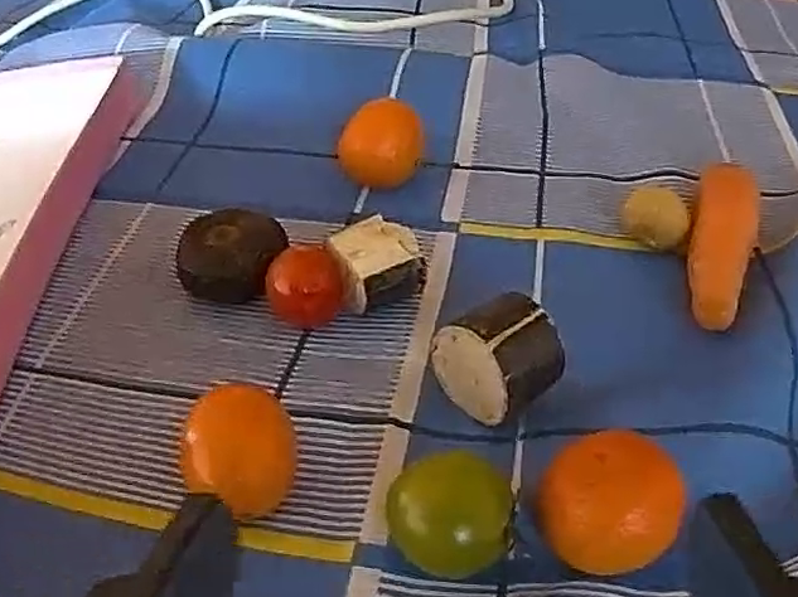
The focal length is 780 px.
**is a 0.011 m opening between the fingers too small for the tomato at <303, 285>? Return a boolean.**
true

**Which is it in the photo: is the green fruit at <450, 501> to the left or to the right of the carrot?**
left

**The green fruit at <450, 501> is the destination. Which way should the bigger orange at <612, 490> be pushed: left or right?**
left

**The bigger orange at <612, 490> is fixed in place. Closer to the camera or farther from it: which way does the carrot have to go to reach it?**
closer

